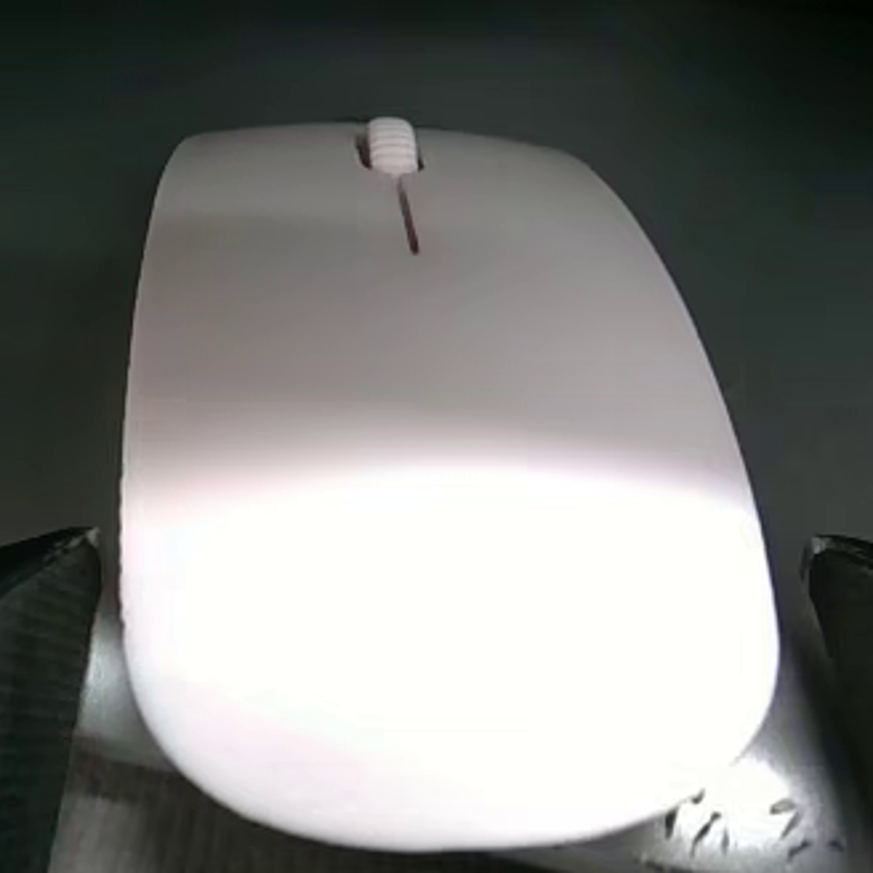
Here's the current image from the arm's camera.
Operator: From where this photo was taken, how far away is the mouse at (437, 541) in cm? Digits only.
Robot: 8.7
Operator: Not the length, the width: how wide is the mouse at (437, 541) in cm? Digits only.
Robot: 5.5
